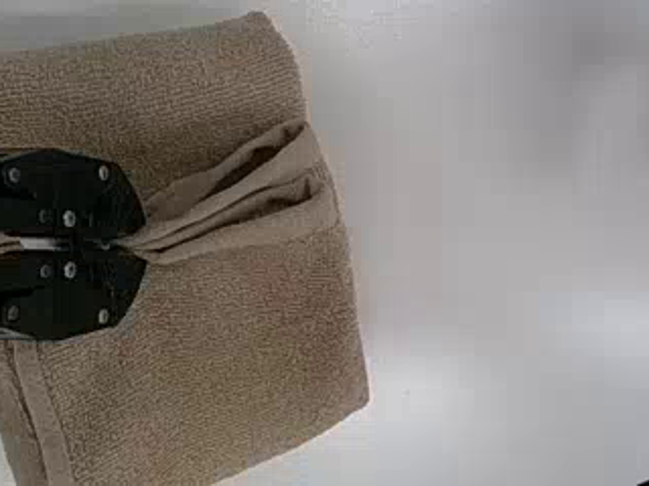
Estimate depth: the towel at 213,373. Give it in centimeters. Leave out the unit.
21.2

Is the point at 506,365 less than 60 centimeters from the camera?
Yes.

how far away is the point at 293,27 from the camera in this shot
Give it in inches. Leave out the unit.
8.8

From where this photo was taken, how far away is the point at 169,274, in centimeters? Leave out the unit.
19.8

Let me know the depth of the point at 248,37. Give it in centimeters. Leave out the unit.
18.6

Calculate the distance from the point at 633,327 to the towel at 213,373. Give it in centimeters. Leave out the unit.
38.4

